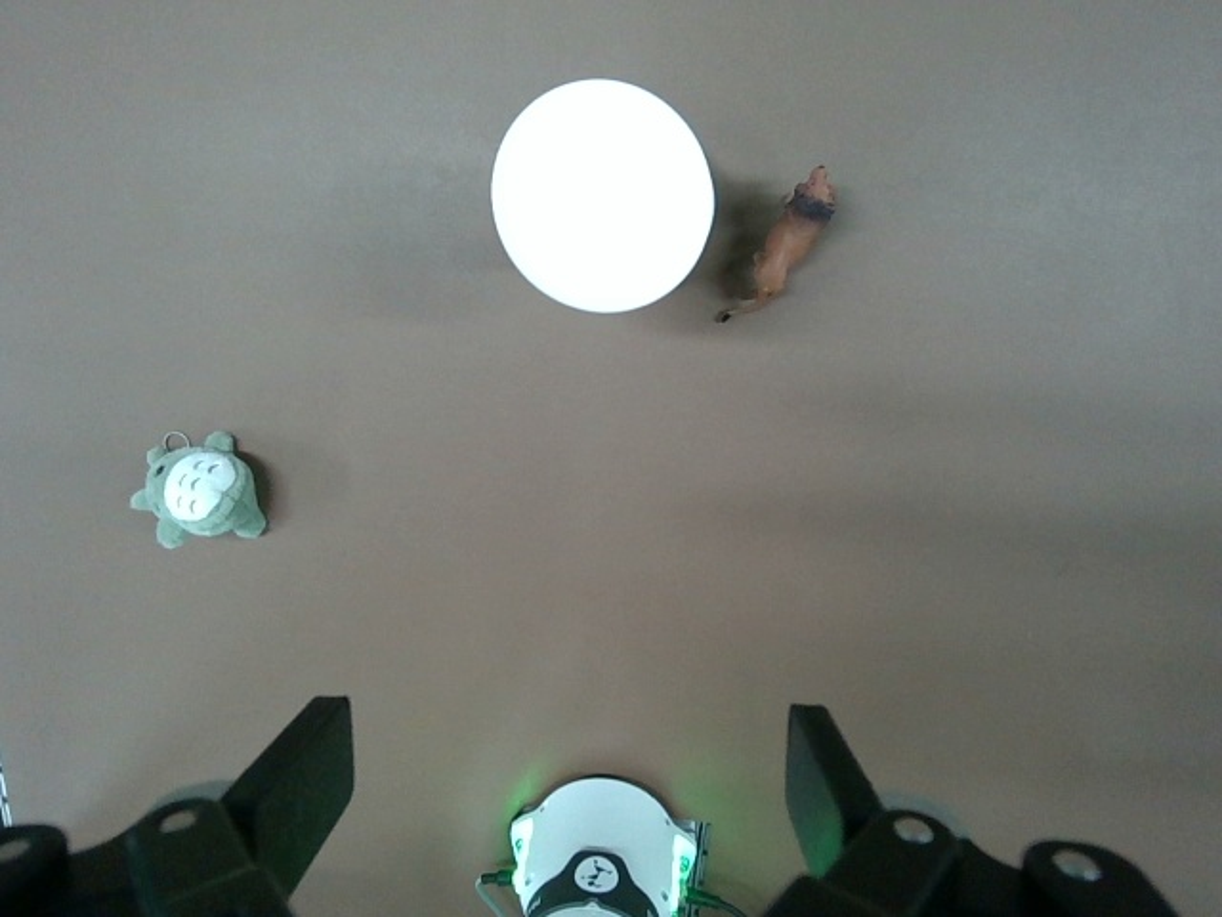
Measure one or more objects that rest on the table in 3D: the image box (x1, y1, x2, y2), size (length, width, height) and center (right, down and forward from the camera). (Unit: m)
1. brown animal figurine: [716, 166, 836, 323], [0.124, 0.032, 0.075], [0.127, -0.153, 0.560] m

